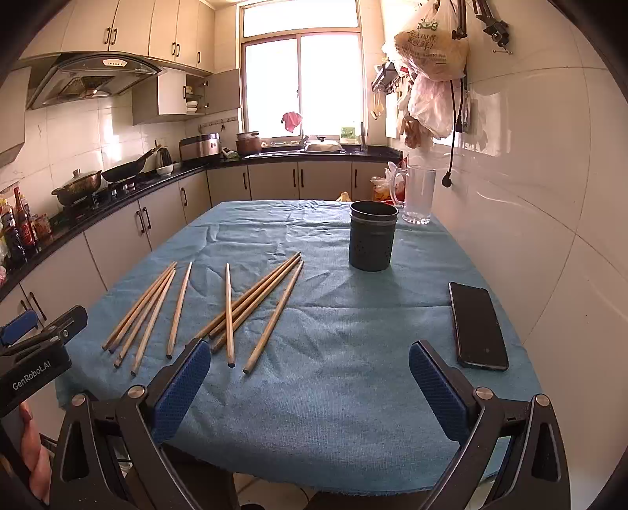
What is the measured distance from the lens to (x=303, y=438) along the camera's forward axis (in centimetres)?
16.7

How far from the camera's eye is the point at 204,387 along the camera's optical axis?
206 mm

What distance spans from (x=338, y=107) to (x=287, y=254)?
197.5 cm

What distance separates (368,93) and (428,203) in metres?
1.686

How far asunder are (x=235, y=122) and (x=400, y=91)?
4.859 ft

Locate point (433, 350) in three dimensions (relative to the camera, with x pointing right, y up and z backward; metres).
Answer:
(0.056, -0.035, -0.094)

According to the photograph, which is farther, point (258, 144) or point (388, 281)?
point (258, 144)

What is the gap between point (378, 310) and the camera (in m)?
0.312

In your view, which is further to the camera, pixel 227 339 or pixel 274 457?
pixel 227 339

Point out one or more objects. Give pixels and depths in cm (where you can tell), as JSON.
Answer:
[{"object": "clear glass pitcher", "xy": [418, 193]}, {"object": "black phone", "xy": [477, 325], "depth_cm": 26.0}]

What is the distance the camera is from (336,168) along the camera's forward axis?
4.997 feet

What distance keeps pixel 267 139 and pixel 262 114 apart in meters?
0.268

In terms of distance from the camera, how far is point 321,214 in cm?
63.7

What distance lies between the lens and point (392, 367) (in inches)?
9.15

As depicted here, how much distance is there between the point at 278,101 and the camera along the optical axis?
181.8cm

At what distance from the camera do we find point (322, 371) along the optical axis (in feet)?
0.766

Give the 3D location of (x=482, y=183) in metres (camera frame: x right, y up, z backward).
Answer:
(0.480, 0.244, -0.507)

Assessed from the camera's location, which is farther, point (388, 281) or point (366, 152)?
point (366, 152)
